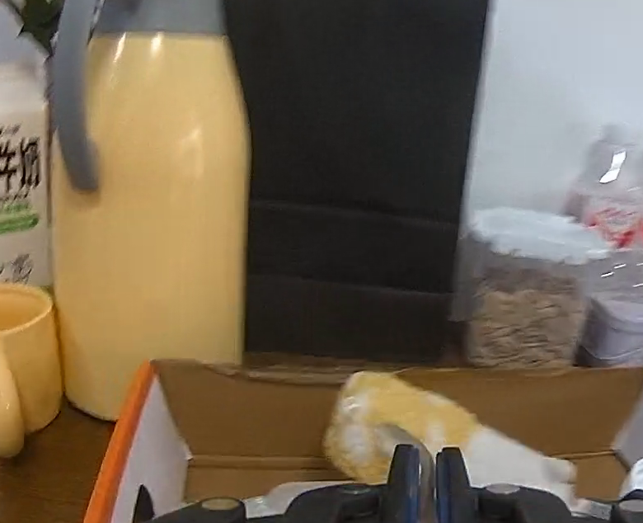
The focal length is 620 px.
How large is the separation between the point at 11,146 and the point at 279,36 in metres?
0.230

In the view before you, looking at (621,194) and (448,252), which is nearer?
(448,252)

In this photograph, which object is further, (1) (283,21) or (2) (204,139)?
(1) (283,21)

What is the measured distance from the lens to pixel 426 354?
51.9cm

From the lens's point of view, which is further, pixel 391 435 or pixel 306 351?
pixel 306 351

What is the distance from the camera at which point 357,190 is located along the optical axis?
1.622 ft

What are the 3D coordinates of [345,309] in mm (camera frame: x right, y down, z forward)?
(20, 40, 515)

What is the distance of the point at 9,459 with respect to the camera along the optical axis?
342 mm

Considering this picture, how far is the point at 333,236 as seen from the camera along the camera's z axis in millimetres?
505

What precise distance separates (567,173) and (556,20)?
6.25 inches

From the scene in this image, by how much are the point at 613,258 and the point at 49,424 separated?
515 mm

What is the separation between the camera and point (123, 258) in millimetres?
366

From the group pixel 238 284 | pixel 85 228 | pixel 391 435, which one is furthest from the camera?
pixel 238 284

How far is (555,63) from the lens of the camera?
557mm

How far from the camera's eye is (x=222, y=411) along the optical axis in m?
0.346

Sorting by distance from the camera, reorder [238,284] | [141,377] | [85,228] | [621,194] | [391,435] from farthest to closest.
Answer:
1. [621,194]
2. [238,284]
3. [85,228]
4. [141,377]
5. [391,435]

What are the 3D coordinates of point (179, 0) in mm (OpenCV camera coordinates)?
(-93, -161, 353)

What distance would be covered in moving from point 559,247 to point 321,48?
0.247 meters

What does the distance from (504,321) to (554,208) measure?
0.171 meters

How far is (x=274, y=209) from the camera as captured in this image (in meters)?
0.506

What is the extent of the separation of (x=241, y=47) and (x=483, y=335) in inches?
12.34

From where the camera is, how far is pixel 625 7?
0.533 metres

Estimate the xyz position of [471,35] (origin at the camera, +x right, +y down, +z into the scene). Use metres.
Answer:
(0.110, -0.177, 0.445)
